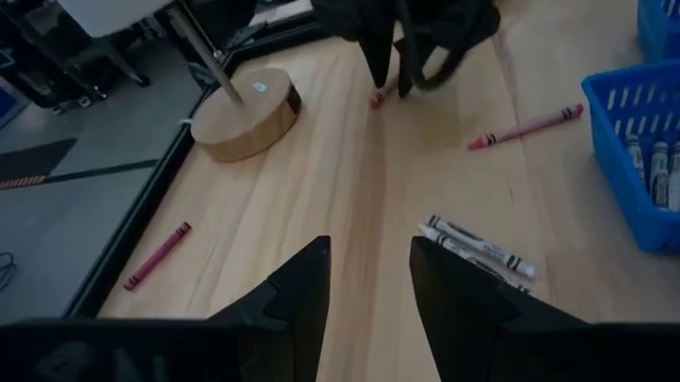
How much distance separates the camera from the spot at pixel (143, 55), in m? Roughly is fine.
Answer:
3.60 m
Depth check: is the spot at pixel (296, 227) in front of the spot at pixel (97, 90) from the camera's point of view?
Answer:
Yes
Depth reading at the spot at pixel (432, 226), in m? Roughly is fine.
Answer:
0.26 m
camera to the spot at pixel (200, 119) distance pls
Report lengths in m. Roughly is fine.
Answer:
0.43 m
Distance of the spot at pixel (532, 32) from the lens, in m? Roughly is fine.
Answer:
0.36 m
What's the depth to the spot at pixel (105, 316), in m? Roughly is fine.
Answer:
0.32 m
